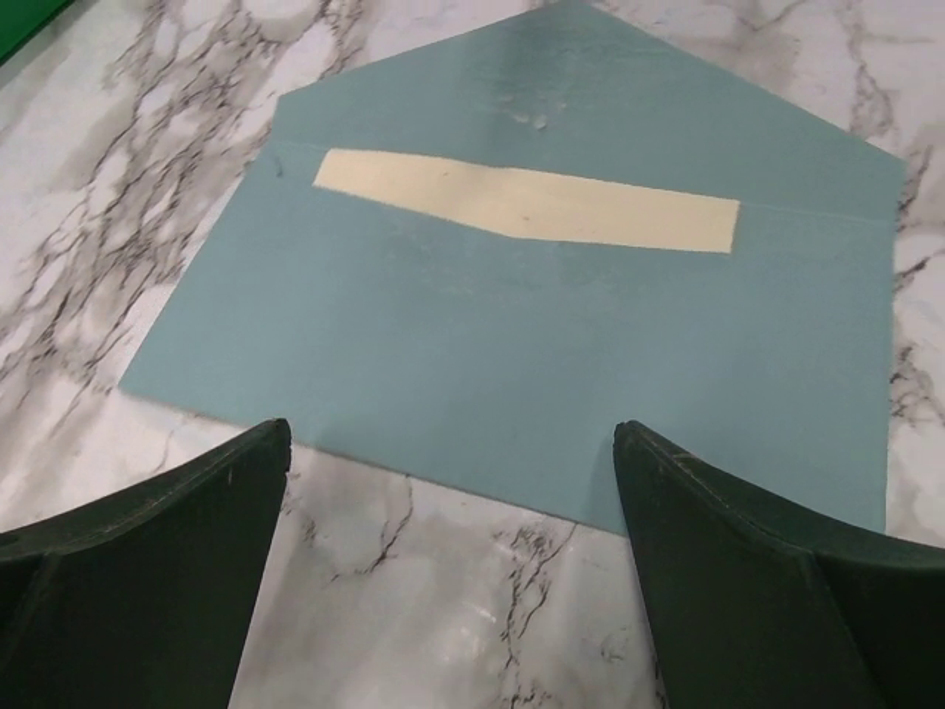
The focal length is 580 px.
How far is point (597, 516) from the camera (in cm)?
14.7
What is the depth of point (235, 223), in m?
0.212
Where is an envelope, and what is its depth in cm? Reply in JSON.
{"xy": [434, 347], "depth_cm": 17.5}
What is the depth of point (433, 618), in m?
0.142
